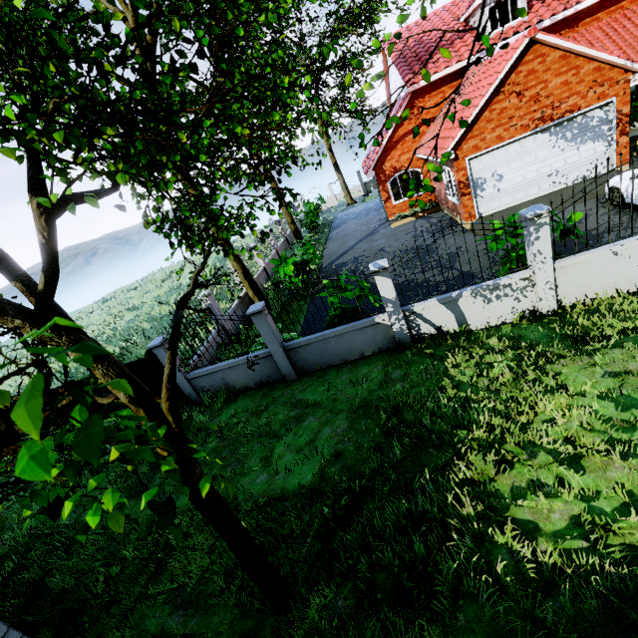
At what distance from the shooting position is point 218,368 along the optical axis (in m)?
9.34

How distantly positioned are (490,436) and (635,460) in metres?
1.66

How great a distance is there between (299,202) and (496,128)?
73.3 feet

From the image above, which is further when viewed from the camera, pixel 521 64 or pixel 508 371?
pixel 521 64

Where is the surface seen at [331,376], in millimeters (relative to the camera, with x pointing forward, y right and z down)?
(8406, 328, 1510)

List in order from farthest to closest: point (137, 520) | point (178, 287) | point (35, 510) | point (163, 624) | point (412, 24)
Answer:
point (178, 287)
point (412, 24)
point (35, 510)
point (137, 520)
point (163, 624)

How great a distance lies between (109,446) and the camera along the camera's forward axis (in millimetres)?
9555

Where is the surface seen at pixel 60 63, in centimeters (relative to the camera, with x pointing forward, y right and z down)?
(164, -133, -131)

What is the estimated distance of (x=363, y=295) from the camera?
783 centimetres

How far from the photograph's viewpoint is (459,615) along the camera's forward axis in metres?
3.47

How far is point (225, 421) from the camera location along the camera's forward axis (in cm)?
848

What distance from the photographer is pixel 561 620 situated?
3.24 meters

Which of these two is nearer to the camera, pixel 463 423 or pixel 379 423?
pixel 463 423

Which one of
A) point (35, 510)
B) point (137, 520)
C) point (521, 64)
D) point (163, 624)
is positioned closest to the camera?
point (163, 624)

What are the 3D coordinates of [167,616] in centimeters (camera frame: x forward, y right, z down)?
(478, -226, 446)

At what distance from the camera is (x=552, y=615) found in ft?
10.7

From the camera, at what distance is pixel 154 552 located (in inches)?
225

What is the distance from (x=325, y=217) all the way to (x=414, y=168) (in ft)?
48.5

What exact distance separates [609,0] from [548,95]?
8418 mm

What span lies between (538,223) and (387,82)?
22330 mm

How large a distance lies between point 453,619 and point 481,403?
327cm

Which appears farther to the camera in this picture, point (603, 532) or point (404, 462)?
point (404, 462)

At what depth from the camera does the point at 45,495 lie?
1.02 meters
